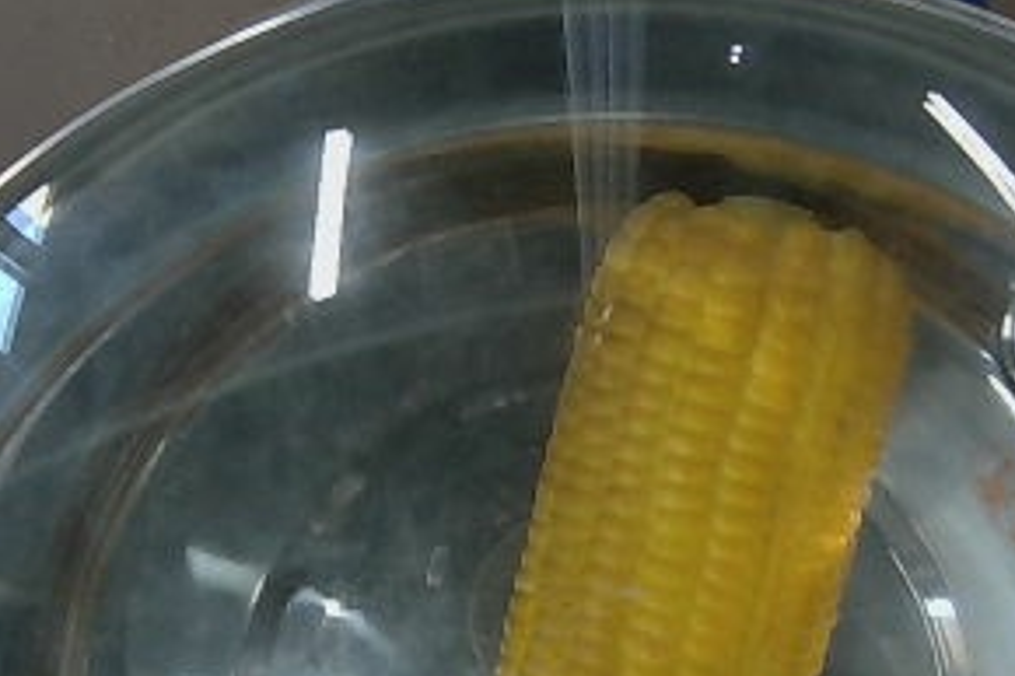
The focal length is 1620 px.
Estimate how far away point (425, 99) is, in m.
0.200
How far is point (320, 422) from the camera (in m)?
0.278
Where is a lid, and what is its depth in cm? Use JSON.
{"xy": [117, 590], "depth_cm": 26.0}
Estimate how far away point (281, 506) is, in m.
0.283
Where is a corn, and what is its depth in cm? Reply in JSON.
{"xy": [747, 334], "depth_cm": 23.5}
